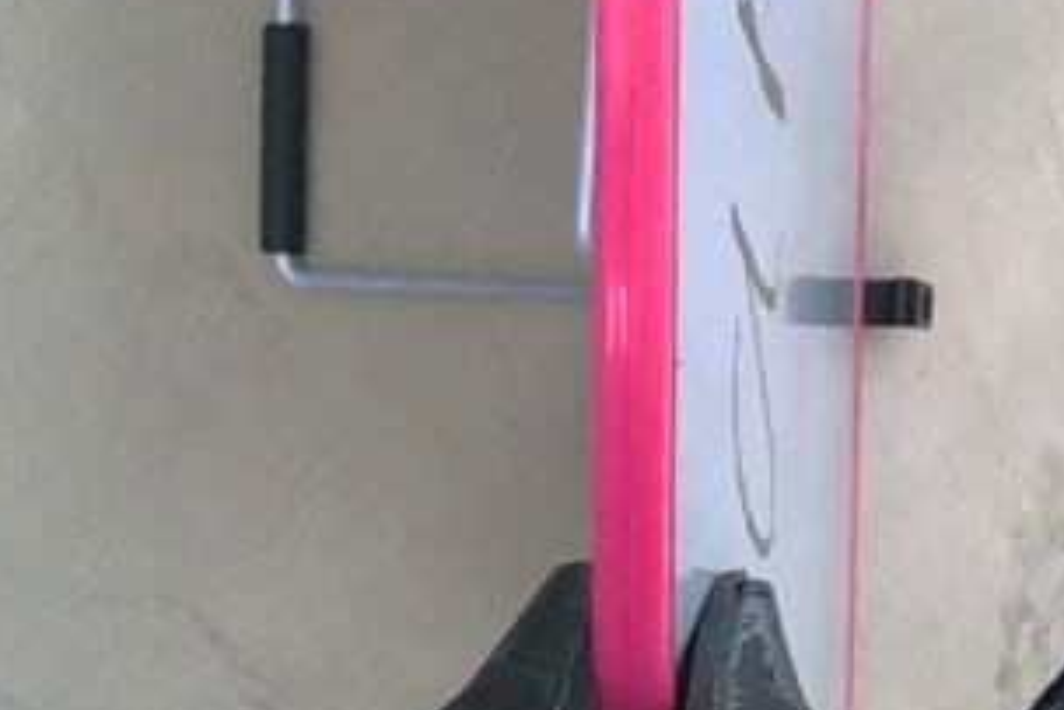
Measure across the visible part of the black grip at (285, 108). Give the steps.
Actual size ≈ 5.3 cm
Opposite edges: (282, 253), (287, 23)
Apparent size = sqrt((287 - 282)^2 + (253 - 23)^2) = 230 px
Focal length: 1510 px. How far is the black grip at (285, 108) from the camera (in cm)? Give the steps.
Depth = focal length * actual size / apparent size = 1510 * 5.3 / 230 = 34.8 cm
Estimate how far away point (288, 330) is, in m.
0.351
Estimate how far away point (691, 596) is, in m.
0.120
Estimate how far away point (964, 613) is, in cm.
45.8
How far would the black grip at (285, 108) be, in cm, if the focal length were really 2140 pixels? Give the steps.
Depth = focal length * actual size / apparent size = 2140 * 5.3 / 230 = 49.3 cm
